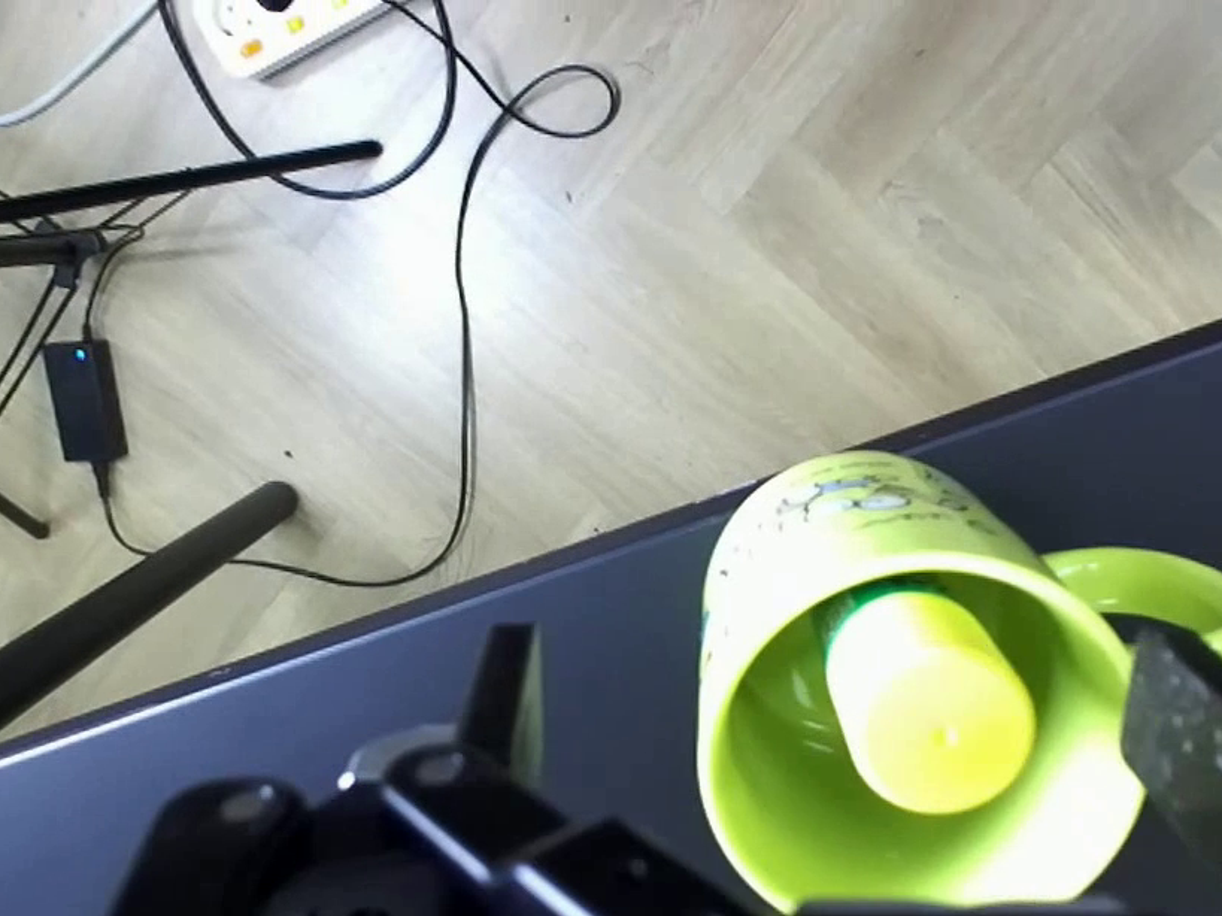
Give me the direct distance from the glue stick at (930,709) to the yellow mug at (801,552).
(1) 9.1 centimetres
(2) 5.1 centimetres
2
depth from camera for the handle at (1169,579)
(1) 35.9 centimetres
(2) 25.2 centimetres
2
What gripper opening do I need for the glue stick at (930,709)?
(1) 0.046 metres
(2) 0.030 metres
2
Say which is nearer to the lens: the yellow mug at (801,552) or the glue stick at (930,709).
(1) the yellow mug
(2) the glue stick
2
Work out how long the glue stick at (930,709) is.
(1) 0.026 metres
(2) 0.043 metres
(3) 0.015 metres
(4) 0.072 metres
2
